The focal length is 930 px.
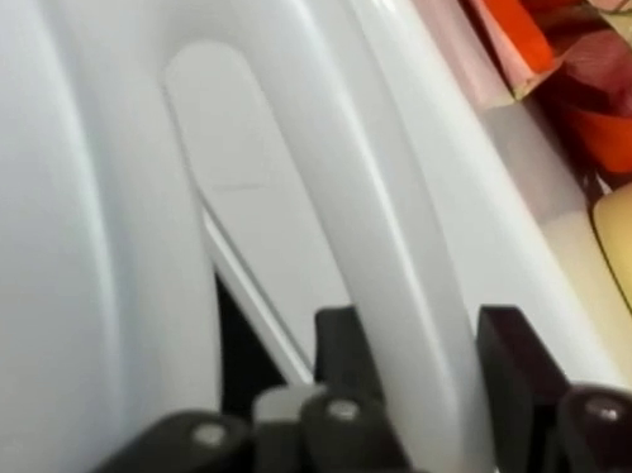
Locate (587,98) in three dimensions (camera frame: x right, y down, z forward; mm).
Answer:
(113, -58, 401)

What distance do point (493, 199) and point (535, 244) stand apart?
0.65 inches

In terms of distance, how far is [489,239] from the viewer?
238mm

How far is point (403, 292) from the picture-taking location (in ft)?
0.487

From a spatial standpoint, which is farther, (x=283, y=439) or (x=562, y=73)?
(x=562, y=73)

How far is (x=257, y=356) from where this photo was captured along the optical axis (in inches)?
9.71

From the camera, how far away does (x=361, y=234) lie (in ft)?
0.484

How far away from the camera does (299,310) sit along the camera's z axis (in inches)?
9.45

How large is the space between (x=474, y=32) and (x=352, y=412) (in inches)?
9.92

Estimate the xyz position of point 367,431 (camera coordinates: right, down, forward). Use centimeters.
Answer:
(0.7, 2.6, 12.2)

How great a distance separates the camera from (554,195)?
37.9cm

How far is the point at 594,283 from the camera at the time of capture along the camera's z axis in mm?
364

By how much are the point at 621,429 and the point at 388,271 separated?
0.137 feet

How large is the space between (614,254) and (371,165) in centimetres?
26.5

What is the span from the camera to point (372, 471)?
0.108 m

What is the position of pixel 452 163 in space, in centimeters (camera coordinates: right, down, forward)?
(3.3, -1.8, 23.4)

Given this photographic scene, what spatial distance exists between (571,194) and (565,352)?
175 mm

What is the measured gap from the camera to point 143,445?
0.378 ft

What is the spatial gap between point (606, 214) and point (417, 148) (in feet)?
0.627
